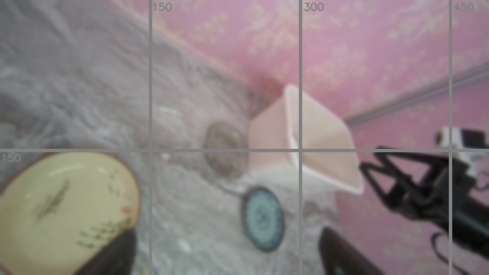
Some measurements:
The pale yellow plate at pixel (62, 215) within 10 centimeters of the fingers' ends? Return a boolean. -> False
